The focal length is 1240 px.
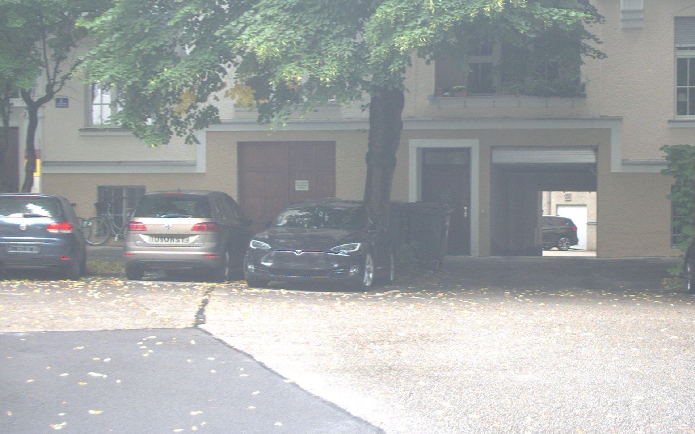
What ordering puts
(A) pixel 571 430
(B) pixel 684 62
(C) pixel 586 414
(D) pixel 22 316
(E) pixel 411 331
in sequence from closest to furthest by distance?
(A) pixel 571 430, (C) pixel 586 414, (E) pixel 411 331, (D) pixel 22 316, (B) pixel 684 62

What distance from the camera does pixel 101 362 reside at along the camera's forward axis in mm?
10515

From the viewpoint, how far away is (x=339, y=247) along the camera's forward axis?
737 inches

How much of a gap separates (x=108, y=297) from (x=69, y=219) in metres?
3.78

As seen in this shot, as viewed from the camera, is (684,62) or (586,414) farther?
(684,62)

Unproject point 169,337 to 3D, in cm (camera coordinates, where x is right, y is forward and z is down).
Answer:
(-177, 1249, 125)

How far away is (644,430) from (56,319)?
8.32 m

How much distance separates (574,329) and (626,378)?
357 cm

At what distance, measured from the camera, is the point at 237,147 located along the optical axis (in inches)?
1190

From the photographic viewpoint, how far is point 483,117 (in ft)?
95.7

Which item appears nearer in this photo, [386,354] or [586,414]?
[586,414]

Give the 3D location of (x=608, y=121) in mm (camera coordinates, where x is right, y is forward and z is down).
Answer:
(6061, 28548, -2092)

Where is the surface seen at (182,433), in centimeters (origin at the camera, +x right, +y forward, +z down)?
(-102, 773, 137)

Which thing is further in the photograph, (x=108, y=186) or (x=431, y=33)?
(x=108, y=186)

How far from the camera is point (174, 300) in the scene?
648 inches

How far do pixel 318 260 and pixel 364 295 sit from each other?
3.21 ft

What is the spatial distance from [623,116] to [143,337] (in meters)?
18.6

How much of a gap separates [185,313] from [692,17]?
57.7 feet

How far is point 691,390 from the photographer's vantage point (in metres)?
9.41

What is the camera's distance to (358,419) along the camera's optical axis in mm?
8022

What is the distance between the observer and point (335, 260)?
18.7 metres

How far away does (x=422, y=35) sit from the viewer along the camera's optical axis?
53.9ft

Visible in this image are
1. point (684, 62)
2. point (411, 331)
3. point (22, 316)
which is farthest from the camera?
point (684, 62)
